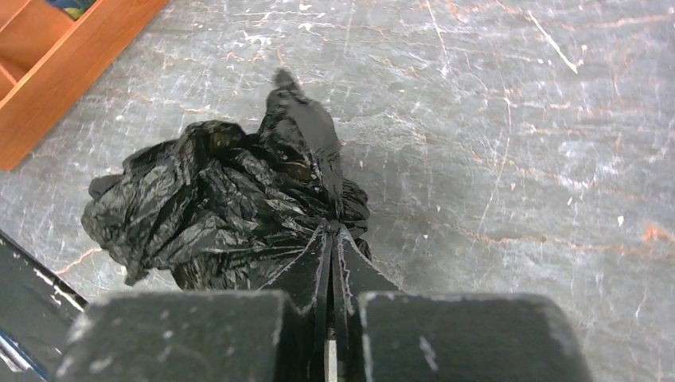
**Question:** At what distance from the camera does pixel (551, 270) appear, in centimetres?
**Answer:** 23.9 cm

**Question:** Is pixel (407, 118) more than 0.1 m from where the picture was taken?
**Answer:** yes

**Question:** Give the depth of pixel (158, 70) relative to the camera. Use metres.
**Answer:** 0.369 m

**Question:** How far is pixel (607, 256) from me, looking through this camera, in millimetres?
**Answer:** 234 mm

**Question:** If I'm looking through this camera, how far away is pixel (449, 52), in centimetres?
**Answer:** 30.1 cm

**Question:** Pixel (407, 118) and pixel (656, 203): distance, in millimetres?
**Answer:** 184 mm

